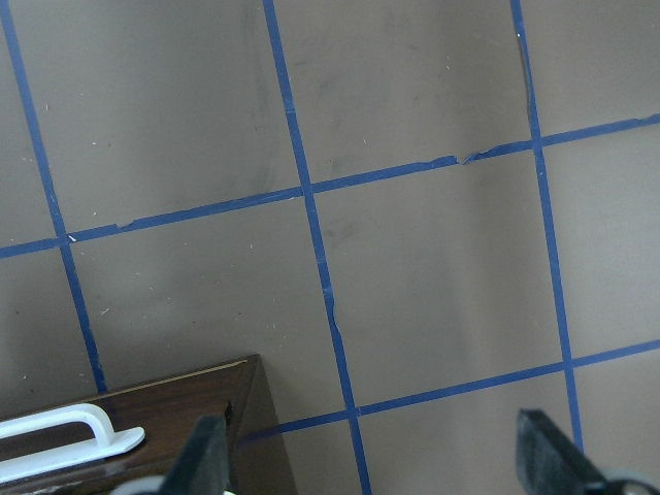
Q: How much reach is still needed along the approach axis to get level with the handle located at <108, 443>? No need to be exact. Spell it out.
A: One hundred eighty-three millimetres
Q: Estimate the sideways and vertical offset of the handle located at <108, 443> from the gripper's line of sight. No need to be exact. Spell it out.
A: Left: one hundred seventy-nine millimetres, down: one hundred seven millimetres
